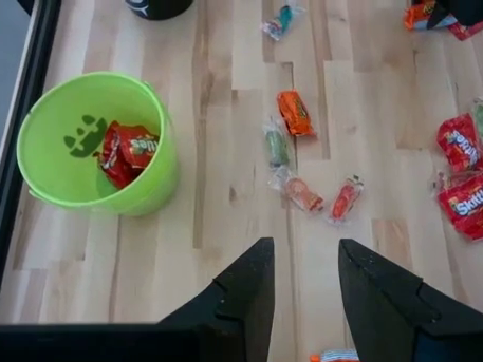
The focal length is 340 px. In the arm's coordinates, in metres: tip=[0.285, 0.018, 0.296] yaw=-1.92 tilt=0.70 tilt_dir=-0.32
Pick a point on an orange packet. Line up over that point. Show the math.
Orange packet: at (291, 106)
Where the gripper would land: (294, 301)
Gap right in the picture ~ 0.000 m
Gap up in the picture ~ 0.245 m
Picture right, in the arm's axes = (cos(yaw), sin(yaw)) = (cos(-1.92), sin(-1.92)) = (-0.342, -0.940)
Picture up, in the arm's axes = (-sin(yaw), cos(yaw)) = (0.940, -0.342)
Move = gap right * picture right + gap up * picture up = 0.000 * (-0.342, -0.940) + 0.245 * (0.940, -0.342) = (0.230, -0.084) m
Goal = tip + move = (0.285, 0.018) + (0.230, -0.084) = (0.515, -0.066) m
Length of the move = sqrt(0.230**2 + (-0.084)**2) = 0.245 m
Lined up before moving (within 0.02 m)? 0.245 >= 0.02, so no
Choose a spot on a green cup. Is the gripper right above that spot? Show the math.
Green cup: at (100, 98)
Where the gripper would land: (294, 301)
Gap right in the picture ~ -0.216 m
Gap up in the picture ~ 0.215 m
Picture right, in the arm's axes = (cos(yaw), sin(yaw)) = (cos(-1.92), sin(-1.92)) = (-0.342, -0.940)
Picture up, in the arm's axes = (-sin(yaw), cos(yaw)) = (0.940, -0.342)
Move = gap right * picture right + gap up * picture up = -0.216 * (-0.342, -0.940) + 0.215 * (0.940, -0.342) = (0.276, 0.130) m
Goal = tip + move = (0.285, 0.018) + (0.276, 0.130) = (0.561, 0.148) m
Length of the move = sqrt(0.276**2 + 0.130**2) = 0.305 m
Lined up (within 0.02 m)? 0.305 >= 0.02, so no
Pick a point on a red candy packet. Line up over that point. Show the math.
Red candy packet: at (477, 202)
Where the gripper would land: (294, 301)
Gap right in the picture ~ 0.223 m
Gap up in the picture ~ 0.111 m
Picture right, in the arm's axes = (cos(yaw), sin(yaw)) = (cos(-1.92), sin(-1.92)) = (-0.342, -0.940)
Picture up, in the arm's axes = (-sin(yaw), cos(yaw)) = (0.940, -0.342)
Move = gap right * picture right + gap up * picture up = 0.223 * (-0.342, -0.940) + 0.111 * (0.940, -0.342) = (0.028, -0.248) m
Goal = tip + move = (0.285, 0.018) + (0.028, -0.248) = (0.313, -0.230) m
Length of the move = sqrt(0.028**2 + (-0.248)**2) = 0.250 m
Lined up before moving (within 0.02 m)? 0.250 >= 0.02, so no
